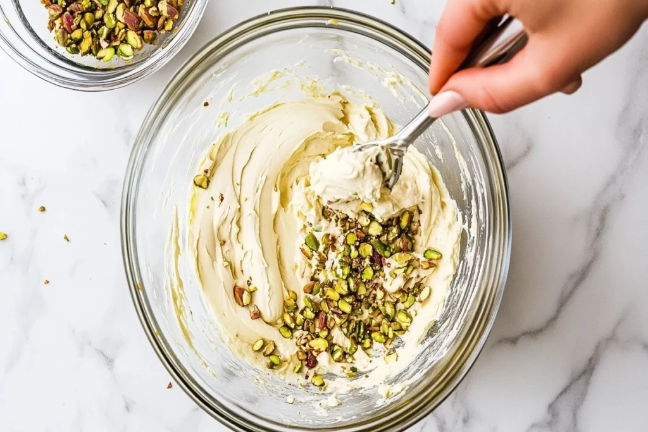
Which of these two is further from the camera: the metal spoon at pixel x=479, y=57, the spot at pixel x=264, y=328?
the spot at pixel x=264, y=328

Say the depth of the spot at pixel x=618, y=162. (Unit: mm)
553 mm

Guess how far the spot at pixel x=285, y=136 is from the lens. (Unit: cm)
54.4 cm

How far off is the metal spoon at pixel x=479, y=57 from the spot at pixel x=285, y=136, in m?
0.184 m

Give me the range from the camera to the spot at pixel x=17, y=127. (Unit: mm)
587 mm

